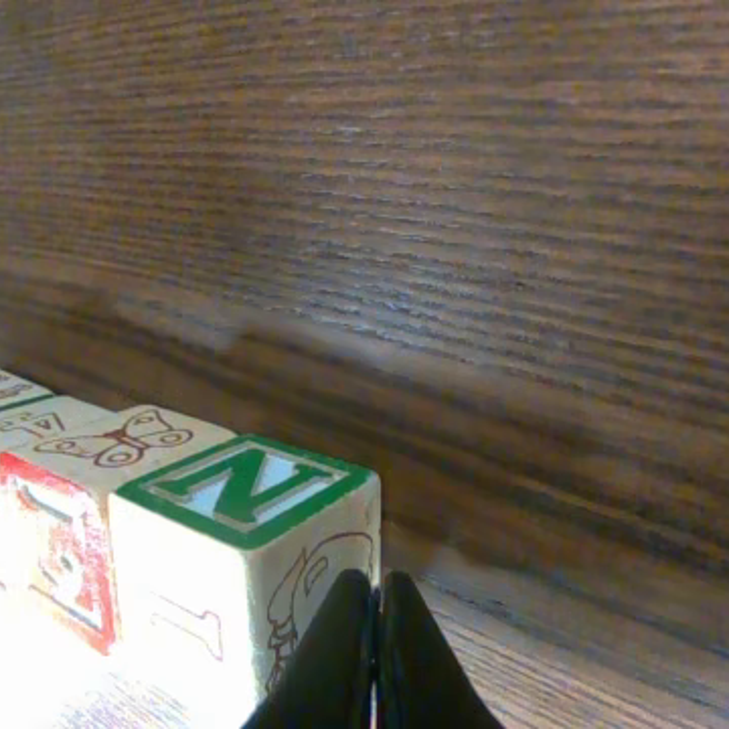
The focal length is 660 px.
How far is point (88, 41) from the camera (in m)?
0.125
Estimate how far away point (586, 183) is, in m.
0.079
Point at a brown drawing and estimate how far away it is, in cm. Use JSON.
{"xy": [118, 448], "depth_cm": 11.5}
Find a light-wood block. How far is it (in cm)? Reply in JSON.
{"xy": [63, 472], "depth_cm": 10.5}
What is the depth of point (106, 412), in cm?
13.6
